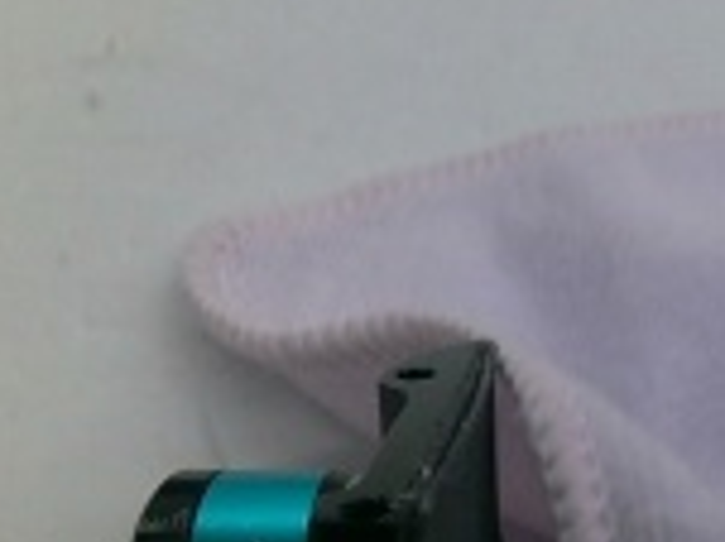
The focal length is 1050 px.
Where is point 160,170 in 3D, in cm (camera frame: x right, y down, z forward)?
(-2.8, -1.4, 16.4)

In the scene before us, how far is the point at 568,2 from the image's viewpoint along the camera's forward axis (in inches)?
7.55

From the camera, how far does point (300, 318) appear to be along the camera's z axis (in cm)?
13.1

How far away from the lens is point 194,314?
0.485 feet

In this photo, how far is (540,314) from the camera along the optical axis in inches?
5.30

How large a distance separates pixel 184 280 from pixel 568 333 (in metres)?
0.054

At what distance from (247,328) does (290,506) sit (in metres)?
0.059

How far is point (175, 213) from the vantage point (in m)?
0.159

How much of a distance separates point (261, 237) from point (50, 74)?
0.047m

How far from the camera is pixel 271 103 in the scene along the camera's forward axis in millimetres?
173

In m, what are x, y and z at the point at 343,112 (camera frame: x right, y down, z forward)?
(-0.002, -0.025, 0.173)

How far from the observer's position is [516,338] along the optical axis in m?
0.127

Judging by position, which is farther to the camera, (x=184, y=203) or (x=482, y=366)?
(x=184, y=203)

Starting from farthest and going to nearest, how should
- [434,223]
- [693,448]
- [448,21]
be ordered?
1. [448,21]
2. [434,223]
3. [693,448]

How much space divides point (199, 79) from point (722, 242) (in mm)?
86

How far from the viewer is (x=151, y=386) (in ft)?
0.464

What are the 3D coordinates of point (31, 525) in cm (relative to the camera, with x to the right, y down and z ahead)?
(-3.7, 3.0, 13.0)

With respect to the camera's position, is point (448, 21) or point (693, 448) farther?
point (448, 21)

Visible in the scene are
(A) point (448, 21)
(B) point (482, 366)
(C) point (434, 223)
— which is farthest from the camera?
(A) point (448, 21)

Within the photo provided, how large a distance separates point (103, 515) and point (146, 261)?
0.038 metres

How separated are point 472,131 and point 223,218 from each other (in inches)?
1.63

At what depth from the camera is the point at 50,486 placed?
0.436 feet
